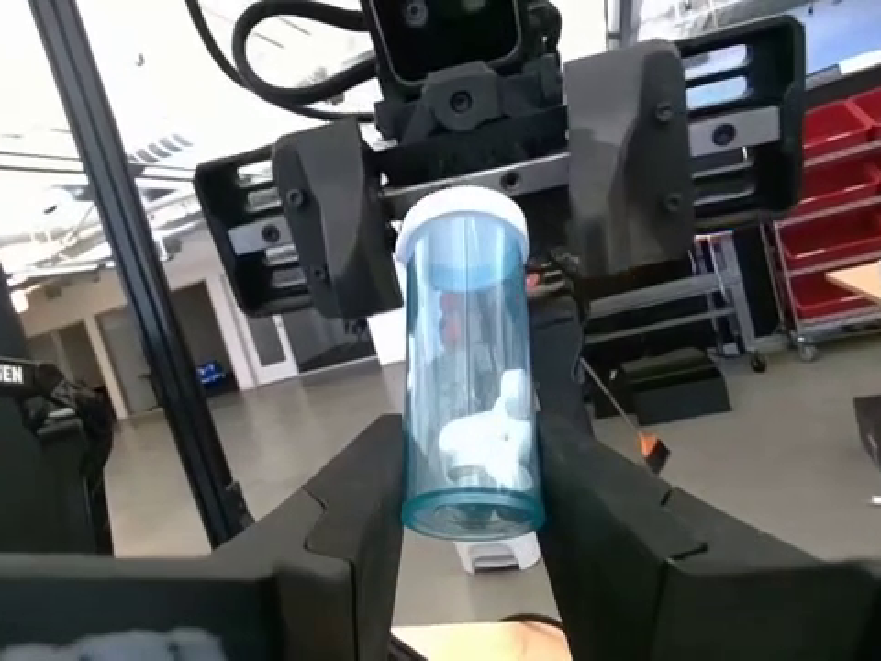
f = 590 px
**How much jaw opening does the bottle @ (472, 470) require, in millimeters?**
21 mm.

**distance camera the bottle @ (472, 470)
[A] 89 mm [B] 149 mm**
[A]

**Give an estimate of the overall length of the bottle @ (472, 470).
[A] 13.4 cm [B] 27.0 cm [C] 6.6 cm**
[C]

